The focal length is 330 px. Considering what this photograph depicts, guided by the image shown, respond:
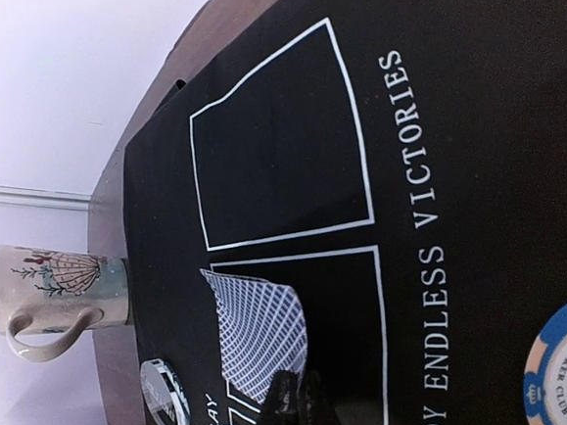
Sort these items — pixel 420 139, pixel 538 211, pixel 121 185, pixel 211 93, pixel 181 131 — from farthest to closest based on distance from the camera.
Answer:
1. pixel 121 185
2. pixel 181 131
3. pixel 211 93
4. pixel 420 139
5. pixel 538 211

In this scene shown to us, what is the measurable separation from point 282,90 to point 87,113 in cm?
33.9

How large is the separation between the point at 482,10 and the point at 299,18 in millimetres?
70

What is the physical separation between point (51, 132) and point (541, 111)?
498 mm

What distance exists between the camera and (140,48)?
263 millimetres

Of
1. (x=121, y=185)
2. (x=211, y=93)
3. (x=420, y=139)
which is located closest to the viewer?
(x=420, y=139)

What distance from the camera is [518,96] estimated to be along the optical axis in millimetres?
62

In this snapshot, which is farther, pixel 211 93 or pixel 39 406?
pixel 39 406

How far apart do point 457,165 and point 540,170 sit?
0.021 m

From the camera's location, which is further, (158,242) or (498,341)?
(158,242)

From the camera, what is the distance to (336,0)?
100 millimetres

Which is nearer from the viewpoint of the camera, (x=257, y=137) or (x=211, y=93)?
(x=257, y=137)

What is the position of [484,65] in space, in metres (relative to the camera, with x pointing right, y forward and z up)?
(0.050, 0.067, 0.037)

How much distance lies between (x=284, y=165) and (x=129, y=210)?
0.187m

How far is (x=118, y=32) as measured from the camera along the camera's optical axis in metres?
0.241

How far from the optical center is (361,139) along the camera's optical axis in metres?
0.096

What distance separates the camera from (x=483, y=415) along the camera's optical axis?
0.207 ft

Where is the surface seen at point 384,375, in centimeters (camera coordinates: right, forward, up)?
(3.0, 8.8, -4.9)

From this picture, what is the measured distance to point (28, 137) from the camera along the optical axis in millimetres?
367

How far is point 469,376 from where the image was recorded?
69 mm

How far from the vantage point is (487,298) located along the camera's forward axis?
0.068 metres

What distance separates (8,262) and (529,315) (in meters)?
0.352

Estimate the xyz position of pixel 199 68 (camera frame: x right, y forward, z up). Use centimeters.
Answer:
(-5.9, 21.2, 10.0)
